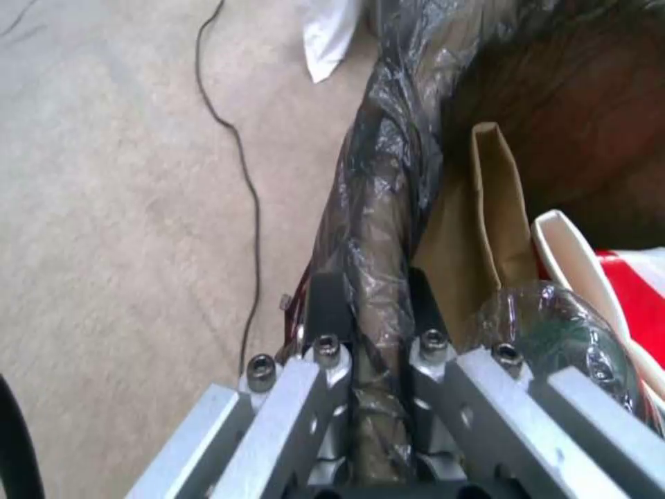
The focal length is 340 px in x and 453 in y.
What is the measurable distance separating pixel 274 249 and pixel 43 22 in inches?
40.80

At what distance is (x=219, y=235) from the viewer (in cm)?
63.8

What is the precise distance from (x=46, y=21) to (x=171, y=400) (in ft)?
3.561

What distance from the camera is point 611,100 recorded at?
0.577 feet

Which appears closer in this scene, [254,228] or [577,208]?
[577,208]

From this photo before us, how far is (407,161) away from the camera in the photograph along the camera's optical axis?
0.134m

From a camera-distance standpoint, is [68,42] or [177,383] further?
[68,42]

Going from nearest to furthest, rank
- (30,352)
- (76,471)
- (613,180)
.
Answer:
(613,180) → (76,471) → (30,352)

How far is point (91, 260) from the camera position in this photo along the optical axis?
24.52 inches

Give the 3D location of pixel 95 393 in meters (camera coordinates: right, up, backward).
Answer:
(-0.362, -0.164, -0.512)

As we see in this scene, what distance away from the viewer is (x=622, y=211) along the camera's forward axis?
20.7cm

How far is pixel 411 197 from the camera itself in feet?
0.438

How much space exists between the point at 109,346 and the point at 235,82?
0.546 meters

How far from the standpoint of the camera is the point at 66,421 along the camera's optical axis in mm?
495

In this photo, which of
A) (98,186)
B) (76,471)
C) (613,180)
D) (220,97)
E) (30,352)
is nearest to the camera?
(613,180)

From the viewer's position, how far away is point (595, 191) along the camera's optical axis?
208mm

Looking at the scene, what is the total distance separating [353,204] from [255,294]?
475mm

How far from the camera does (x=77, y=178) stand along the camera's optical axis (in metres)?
0.722

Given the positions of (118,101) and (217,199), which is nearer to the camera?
(217,199)

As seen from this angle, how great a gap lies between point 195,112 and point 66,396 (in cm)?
51.5

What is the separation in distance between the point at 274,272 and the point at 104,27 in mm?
891

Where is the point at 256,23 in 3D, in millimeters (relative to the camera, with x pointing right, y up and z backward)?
(-215, 497, -975)

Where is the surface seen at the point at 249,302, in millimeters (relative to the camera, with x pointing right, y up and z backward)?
(-137, -65, -573)
